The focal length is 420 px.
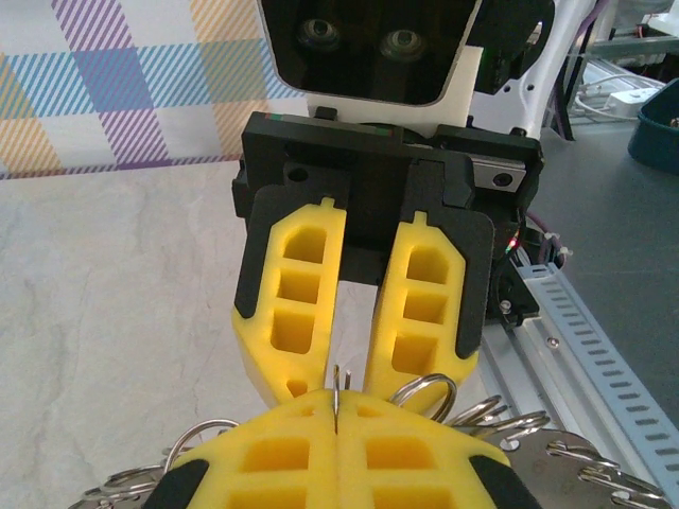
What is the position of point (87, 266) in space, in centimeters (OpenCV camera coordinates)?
(-28.5, 1.2, 47.9)

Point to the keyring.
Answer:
(337, 387)

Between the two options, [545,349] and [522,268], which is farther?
[522,268]

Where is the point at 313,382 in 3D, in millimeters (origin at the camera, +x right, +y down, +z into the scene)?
(-5, 30, 100)

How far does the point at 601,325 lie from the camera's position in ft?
1.28

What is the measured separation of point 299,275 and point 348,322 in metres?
0.30

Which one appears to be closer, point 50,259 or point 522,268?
point 522,268

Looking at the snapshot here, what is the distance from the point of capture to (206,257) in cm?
48.5

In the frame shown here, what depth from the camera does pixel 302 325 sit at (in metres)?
0.11

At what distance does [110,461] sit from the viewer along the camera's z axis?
31.1 cm

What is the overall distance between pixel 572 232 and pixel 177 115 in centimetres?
58.3

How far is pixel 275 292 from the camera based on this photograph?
0.348 feet

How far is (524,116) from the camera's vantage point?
13.38 inches

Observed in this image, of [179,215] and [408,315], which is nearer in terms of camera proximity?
[408,315]

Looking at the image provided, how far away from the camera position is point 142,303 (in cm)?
43.2

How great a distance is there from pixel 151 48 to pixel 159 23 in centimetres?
3.6

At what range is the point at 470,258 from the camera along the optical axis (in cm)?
11.0

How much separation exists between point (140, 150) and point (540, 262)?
61.6 centimetres
